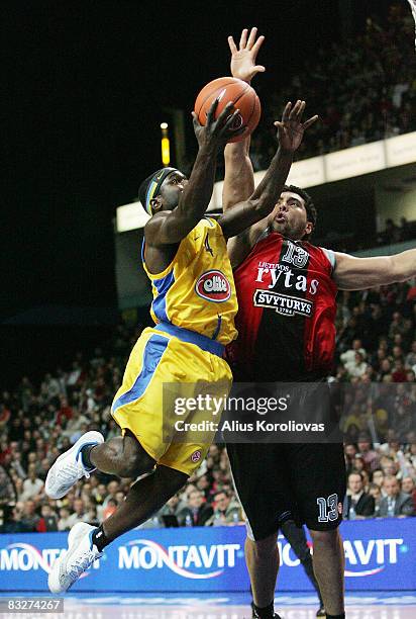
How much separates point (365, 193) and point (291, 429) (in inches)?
379

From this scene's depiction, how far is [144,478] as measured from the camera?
4.56 metres

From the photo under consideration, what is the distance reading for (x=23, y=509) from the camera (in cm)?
1239

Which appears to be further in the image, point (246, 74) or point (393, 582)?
point (393, 582)

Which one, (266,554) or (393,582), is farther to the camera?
(393,582)

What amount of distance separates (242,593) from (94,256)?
11045 millimetres

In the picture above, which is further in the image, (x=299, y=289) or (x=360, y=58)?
(x=360, y=58)

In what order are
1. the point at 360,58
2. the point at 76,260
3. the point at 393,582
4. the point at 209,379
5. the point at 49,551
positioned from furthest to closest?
the point at 76,260 → the point at 360,58 → the point at 49,551 → the point at 393,582 → the point at 209,379

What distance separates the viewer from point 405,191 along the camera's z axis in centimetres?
1328

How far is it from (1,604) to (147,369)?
502 centimetres

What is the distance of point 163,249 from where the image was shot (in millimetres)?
4480

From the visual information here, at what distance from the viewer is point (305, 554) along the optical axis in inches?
248

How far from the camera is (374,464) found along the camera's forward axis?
9945 millimetres

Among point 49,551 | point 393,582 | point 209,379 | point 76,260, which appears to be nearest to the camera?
point 209,379

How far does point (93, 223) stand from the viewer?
60.9 ft

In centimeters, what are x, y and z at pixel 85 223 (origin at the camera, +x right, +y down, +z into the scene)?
(-258, -181, 1861)

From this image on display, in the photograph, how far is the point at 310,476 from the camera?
4480mm

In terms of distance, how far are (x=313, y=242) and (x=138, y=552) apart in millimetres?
5902

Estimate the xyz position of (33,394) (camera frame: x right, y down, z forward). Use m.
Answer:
(-3.48, 1.71, 17.72)

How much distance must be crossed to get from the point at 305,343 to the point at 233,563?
4686 millimetres

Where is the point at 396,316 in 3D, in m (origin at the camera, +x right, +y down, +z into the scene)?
(2.63, 0.09, 12.38)

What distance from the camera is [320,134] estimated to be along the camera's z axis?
15.0m

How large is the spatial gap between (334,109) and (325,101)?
0.55m
